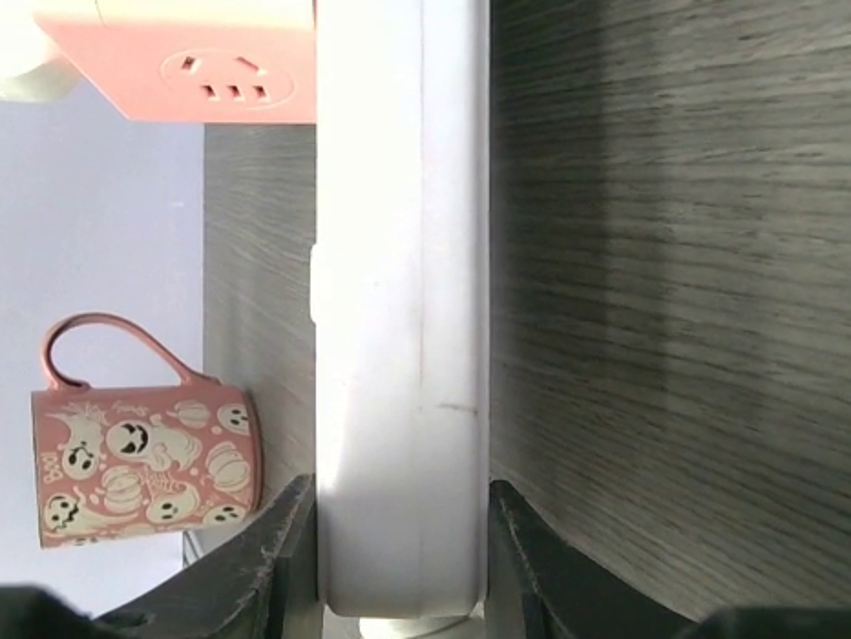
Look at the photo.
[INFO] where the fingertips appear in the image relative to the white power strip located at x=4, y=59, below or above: below
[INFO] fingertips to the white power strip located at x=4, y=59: 13.9 cm
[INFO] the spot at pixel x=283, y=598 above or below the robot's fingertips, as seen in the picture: below
